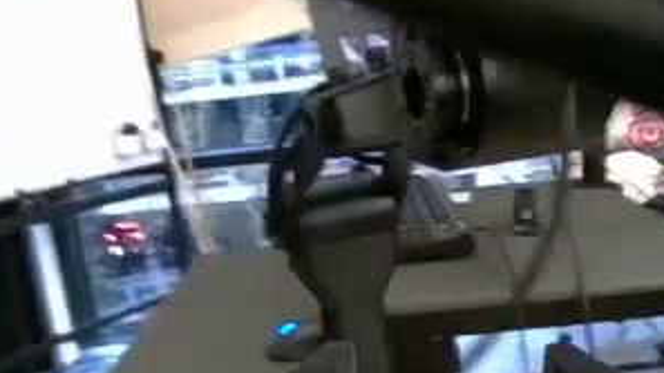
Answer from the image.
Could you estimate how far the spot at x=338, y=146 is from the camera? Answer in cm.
43.6 cm.
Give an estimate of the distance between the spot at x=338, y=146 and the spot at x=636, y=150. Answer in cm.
260.7 cm.
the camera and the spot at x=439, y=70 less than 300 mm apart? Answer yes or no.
Yes.
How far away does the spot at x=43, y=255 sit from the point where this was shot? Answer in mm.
2984 mm.
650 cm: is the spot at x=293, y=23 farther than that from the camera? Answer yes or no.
No.
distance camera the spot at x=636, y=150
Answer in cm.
275.6 cm.
